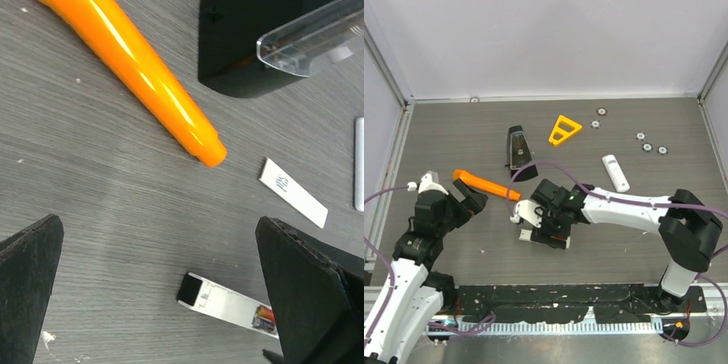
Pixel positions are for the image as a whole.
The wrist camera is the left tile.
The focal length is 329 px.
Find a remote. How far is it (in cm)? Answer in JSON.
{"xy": [221, 299], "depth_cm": 30.5}
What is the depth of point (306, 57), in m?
0.28
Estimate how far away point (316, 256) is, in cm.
9.5
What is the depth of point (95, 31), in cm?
21.8
